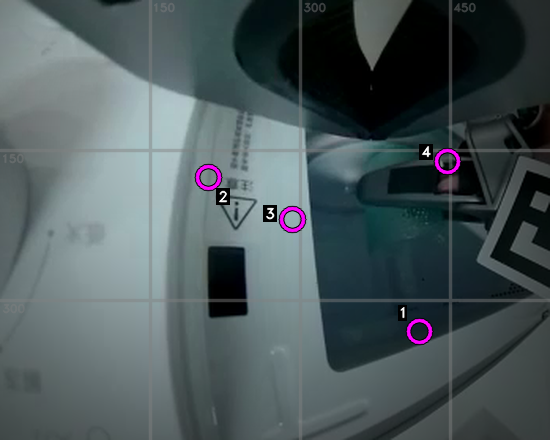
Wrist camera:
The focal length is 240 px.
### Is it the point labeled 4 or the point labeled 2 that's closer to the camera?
The point labeled 2.

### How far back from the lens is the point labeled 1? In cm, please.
Approximately 10.2 cm.

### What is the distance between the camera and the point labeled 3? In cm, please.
Approximately 9.0 cm.

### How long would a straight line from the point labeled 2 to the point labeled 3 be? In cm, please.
Approximately 3.2 cm.

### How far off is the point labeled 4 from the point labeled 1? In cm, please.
Approximately 11.3 cm.

